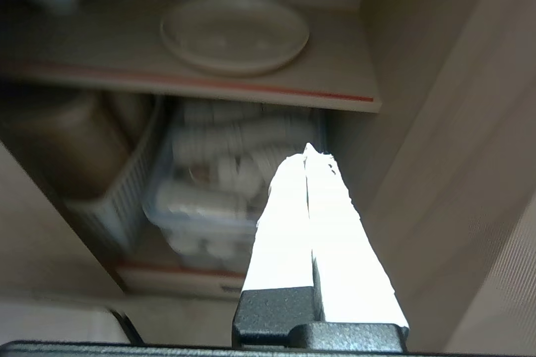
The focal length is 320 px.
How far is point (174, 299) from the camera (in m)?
0.71
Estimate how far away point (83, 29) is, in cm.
44.3
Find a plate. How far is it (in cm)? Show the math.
Position in the image: (234, 34)
Opposite edges: (163, 37), (308, 37)
Size in pixels = 308 - 163 = 145 px
True size ≈ 19.5 cm
Depth = focal length · true size / size in pixels = 320 · 19.5 / 145 = 43.0 cm
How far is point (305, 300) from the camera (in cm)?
7.1
